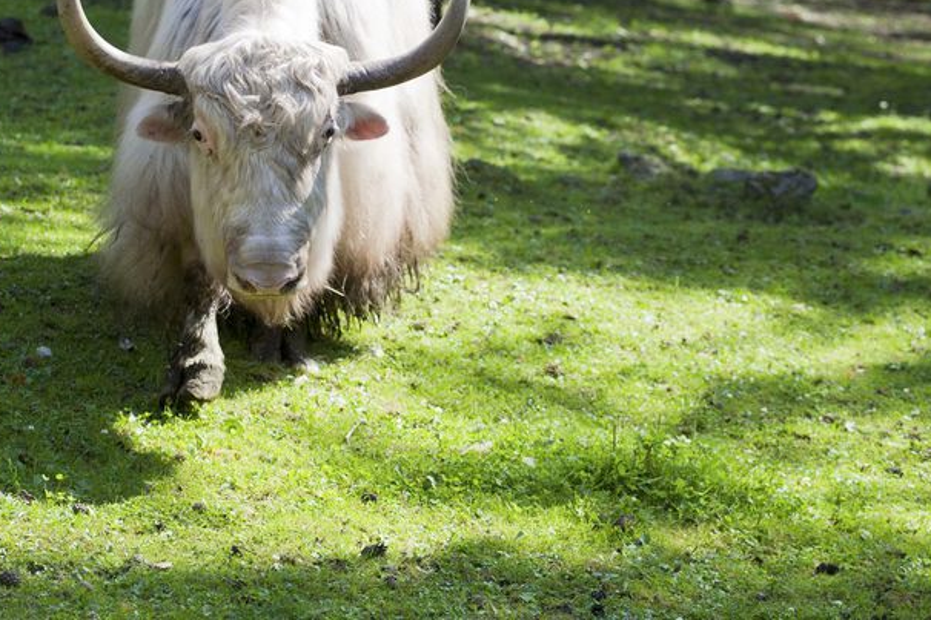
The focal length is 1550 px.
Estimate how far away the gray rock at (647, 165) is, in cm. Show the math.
Edges: (616, 162), (671, 170)
Real size ≈ 35.0 cm
Apparent size = √((671 - 616)² + (170 - 162)²) = 56 px
Depth = focal length · real size / apparent size = 1550 · 35.0 / 56 = 968.8 cm
